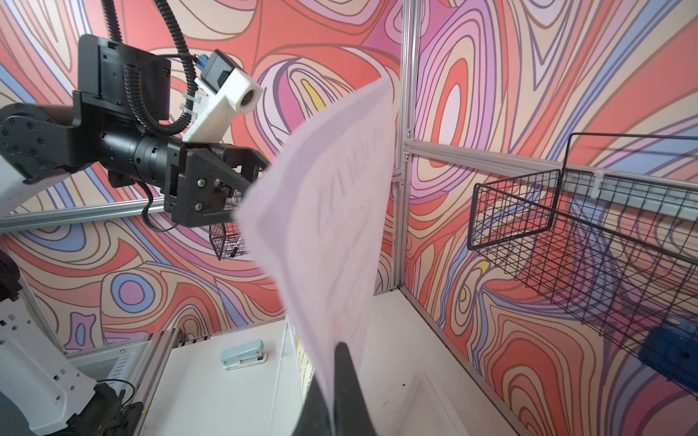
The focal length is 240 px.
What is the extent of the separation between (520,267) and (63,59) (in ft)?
3.24

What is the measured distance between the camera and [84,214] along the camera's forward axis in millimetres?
571

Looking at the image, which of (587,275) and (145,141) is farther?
(587,275)

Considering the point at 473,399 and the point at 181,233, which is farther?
the point at 181,233

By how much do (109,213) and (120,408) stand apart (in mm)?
401

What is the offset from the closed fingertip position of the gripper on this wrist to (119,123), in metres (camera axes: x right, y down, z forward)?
(-0.224, -0.141, 0.156)

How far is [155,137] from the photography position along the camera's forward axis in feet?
0.82

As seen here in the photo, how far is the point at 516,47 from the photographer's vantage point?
42.7 centimetres

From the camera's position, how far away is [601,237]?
0.35 m

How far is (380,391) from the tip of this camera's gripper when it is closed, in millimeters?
554

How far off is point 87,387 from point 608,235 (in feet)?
2.75

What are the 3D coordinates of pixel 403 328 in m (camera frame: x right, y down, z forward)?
(0.190, 0.298, 0.701)

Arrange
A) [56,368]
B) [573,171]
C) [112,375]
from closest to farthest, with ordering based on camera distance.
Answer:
[573,171]
[56,368]
[112,375]

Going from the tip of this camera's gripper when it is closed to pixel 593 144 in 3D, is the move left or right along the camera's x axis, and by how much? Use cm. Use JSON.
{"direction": "right", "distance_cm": 36.5}

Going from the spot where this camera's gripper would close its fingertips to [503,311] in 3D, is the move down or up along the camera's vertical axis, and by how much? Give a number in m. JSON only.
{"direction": "down", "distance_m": 0.137}

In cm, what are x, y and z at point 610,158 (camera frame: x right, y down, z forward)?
(37.3, -7.6, 33.2)

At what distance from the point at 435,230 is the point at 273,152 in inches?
19.56

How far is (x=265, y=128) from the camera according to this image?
633mm

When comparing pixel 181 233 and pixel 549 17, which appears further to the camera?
pixel 181 233

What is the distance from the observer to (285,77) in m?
0.61

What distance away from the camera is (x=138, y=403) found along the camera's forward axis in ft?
1.73

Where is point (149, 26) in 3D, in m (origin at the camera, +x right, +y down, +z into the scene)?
(-0.391, -0.373, 0.509)

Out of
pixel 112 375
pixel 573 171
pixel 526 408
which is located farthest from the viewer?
pixel 112 375

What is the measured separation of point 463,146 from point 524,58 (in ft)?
0.59

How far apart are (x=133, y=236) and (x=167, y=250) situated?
8.2cm

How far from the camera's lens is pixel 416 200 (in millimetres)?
761

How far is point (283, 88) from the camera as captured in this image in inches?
24.28
